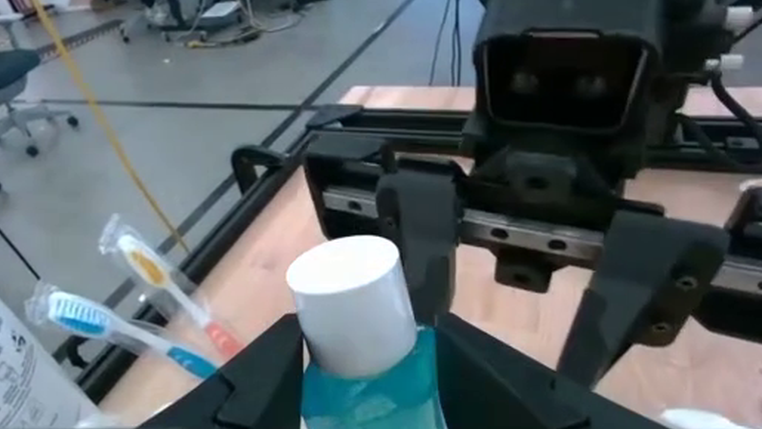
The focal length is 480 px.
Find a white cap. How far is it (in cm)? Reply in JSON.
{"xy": [344, 277], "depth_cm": 8.7}
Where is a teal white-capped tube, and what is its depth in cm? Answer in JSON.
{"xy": [373, 419], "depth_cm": 9.1}
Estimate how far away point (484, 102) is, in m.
0.165
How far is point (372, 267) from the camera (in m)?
0.088
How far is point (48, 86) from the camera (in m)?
3.735
